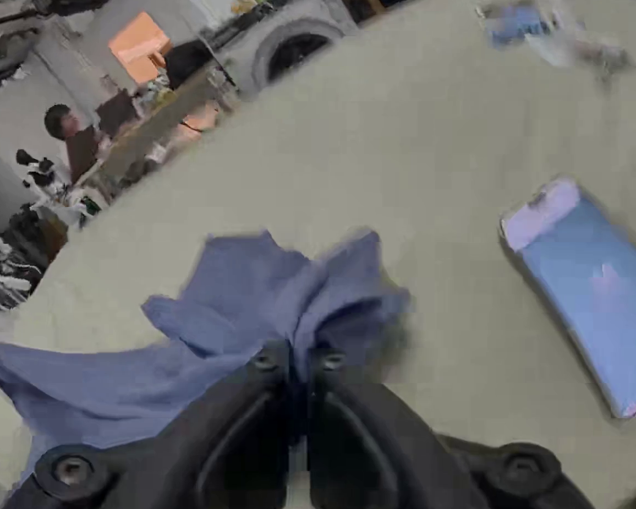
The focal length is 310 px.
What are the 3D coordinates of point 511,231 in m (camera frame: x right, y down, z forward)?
(0.137, -0.012, 0.195)

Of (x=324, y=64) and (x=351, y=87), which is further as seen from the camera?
(x=324, y=64)

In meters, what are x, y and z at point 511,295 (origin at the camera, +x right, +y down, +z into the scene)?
(0.123, 0.029, 0.176)

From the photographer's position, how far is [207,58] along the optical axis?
1081 mm

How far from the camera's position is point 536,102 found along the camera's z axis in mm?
246

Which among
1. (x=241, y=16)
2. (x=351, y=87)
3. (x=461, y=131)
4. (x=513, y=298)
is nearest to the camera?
(x=513, y=298)

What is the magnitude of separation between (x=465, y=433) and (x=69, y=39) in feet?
23.84

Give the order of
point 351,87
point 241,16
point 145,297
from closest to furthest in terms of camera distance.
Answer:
point 145,297 < point 351,87 < point 241,16

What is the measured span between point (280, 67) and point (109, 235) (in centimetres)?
98.1

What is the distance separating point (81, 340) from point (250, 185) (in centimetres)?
41.1

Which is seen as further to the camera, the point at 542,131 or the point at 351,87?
the point at 351,87

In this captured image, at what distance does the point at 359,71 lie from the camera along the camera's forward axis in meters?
0.55

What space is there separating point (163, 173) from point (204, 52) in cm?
59.9

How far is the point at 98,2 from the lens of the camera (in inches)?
135.02

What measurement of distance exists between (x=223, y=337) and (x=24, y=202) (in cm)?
567.7

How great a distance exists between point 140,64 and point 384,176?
6.70 meters

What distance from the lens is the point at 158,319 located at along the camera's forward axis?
24.5cm

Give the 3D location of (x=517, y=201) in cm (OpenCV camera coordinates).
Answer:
(15.4, -3.5, 20.7)

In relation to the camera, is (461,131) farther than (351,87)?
No

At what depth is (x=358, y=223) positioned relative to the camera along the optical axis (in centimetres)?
28.9

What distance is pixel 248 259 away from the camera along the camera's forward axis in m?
0.27

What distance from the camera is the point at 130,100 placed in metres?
1.42

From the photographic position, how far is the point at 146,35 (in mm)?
4362
